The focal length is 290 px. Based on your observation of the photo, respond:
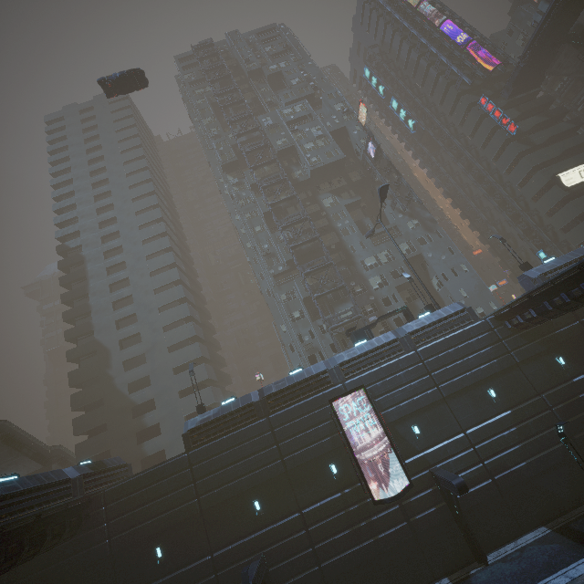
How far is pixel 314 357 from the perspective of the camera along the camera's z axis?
36406mm

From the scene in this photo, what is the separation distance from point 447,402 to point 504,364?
5042mm

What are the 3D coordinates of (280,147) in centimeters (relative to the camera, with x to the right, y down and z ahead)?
(-179, -2274, 4591)

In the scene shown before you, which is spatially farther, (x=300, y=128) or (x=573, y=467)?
(x=300, y=128)

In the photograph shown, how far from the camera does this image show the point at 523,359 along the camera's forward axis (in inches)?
826

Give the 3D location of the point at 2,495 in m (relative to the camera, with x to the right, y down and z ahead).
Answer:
(-14.33, 10.04, 14.45)

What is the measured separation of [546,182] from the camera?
40906 mm

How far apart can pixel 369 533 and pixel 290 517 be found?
15.9 ft

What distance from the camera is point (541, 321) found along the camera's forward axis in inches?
768

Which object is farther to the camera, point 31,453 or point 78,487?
point 31,453

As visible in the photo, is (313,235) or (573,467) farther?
(313,235)

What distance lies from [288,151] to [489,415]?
143 feet

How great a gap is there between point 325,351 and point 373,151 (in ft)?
97.0

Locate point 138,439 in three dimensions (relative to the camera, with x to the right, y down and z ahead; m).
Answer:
(-18.02, 17.27, 34.22)

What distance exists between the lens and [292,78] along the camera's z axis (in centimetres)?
5506

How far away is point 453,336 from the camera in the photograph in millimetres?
21969

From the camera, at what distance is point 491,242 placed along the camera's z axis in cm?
5475

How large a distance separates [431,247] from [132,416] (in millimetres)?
44500

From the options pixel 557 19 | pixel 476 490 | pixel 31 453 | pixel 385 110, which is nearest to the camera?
pixel 476 490

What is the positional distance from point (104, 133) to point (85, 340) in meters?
40.4

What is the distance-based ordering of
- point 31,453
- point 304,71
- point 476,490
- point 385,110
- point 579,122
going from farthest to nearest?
1. point 385,110
2. point 304,71
3. point 579,122
4. point 31,453
5. point 476,490

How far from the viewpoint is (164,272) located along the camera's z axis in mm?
42531

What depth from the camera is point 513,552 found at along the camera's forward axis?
16406 millimetres
